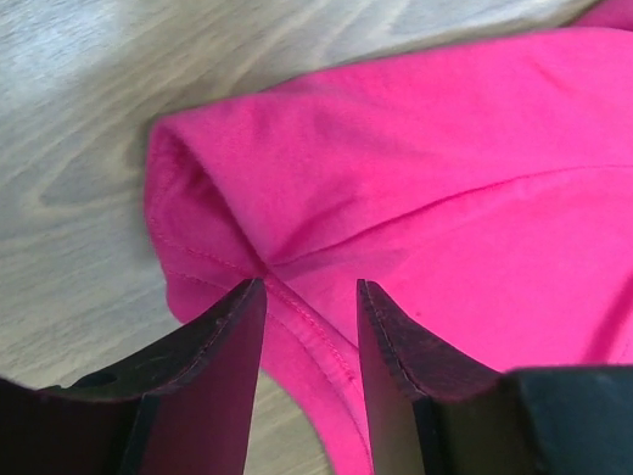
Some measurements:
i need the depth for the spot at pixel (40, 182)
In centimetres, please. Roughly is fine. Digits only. 14
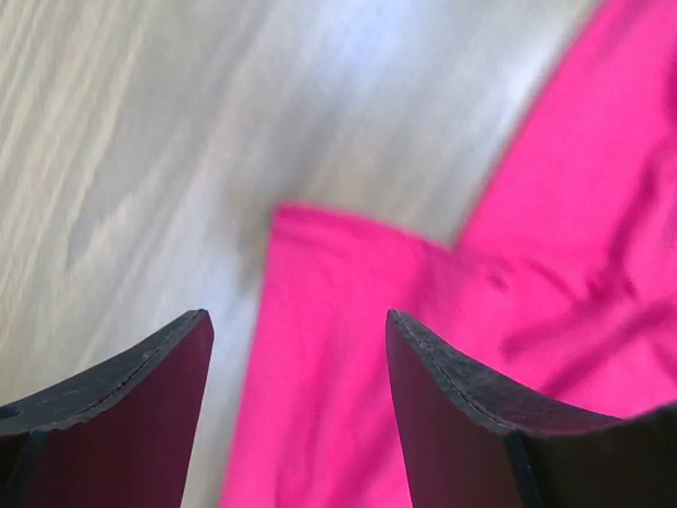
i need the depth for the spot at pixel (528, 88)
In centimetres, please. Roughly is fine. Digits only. 24
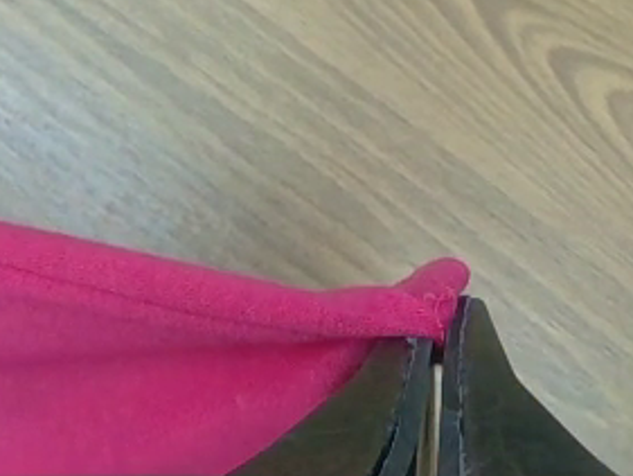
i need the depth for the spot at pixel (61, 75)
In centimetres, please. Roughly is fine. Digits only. 25
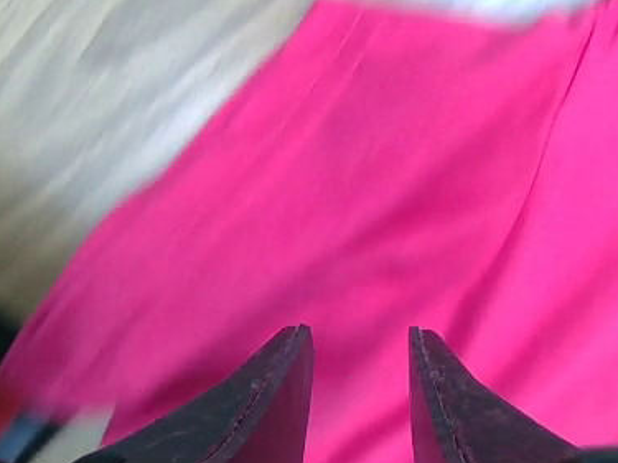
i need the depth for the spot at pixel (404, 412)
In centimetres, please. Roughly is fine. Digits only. 20
